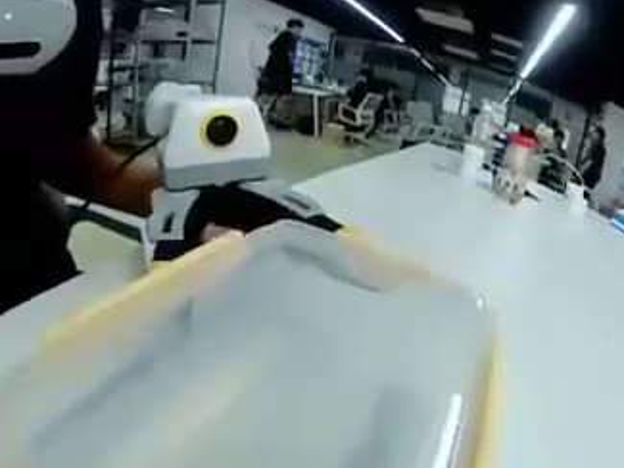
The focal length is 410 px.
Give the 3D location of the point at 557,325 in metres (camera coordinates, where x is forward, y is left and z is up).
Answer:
(0.381, -0.275, -0.084)

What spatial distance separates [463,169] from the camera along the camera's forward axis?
1158 mm

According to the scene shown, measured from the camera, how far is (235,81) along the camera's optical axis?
491.7cm

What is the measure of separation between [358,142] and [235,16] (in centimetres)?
239.7

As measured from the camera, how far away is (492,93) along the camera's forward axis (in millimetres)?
5705

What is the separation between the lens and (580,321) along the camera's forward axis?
1.335 feet

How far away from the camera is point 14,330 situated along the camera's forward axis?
0.20 meters

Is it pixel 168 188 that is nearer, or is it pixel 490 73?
pixel 168 188

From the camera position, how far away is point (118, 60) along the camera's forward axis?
10.675 ft

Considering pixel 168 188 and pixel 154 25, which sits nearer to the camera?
pixel 168 188

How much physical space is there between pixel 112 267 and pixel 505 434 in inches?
12.48

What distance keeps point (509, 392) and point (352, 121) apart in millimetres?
5620

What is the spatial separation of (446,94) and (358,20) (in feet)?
5.71

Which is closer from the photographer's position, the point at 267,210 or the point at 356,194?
the point at 267,210

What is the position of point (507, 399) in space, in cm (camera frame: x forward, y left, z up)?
(25.1, -14.6, -10.9)

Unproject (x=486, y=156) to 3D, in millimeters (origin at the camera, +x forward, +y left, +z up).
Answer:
(1221, -569, 267)

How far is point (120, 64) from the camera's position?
10.776 feet

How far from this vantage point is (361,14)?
569.1cm

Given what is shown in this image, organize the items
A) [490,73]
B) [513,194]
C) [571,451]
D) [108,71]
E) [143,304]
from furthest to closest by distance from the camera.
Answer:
[490,73] > [108,71] > [513,194] > [571,451] > [143,304]

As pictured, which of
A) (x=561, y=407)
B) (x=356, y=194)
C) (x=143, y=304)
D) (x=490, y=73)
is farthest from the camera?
(x=490, y=73)

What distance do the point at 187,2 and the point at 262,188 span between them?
460.7cm

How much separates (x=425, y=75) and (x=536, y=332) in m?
6.25

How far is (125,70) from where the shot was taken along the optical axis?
337.1cm
